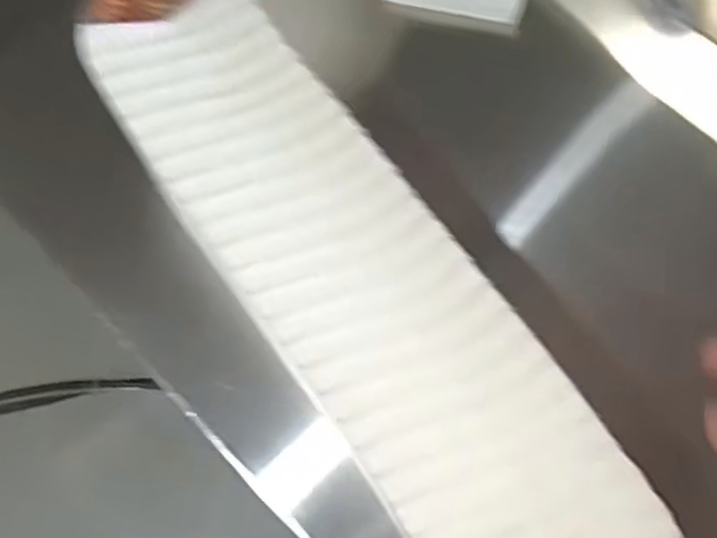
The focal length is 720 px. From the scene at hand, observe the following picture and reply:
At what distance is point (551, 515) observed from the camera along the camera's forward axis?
34.1 cm

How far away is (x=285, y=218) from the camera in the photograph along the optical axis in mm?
419

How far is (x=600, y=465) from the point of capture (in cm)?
34.9

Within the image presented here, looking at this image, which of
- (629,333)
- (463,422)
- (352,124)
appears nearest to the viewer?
(463,422)

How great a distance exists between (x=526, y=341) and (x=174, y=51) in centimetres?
28.8

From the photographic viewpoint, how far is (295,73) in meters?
0.465

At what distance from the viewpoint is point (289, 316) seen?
0.397m

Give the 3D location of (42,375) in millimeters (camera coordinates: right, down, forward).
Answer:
(-902, 316, 2165)

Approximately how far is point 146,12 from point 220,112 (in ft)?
0.361

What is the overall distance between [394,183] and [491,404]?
0.459 ft

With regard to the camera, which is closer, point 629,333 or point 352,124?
point 352,124

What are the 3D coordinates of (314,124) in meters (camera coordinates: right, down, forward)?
(-0.024, -0.085, 0.445)

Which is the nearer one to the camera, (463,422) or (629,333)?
(463,422)

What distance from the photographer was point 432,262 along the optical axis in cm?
40.2

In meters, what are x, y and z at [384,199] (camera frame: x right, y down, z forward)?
(0.017, -0.039, 0.419)

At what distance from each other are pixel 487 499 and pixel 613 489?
0.206 feet

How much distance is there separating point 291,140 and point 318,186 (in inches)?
1.45

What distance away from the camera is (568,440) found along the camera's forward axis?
356mm

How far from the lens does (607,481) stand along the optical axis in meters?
0.345

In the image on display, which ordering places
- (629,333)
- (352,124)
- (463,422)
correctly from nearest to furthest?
(463,422), (352,124), (629,333)

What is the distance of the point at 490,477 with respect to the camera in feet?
1.171

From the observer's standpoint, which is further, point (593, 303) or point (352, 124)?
point (593, 303)

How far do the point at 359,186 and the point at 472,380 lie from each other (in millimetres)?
130
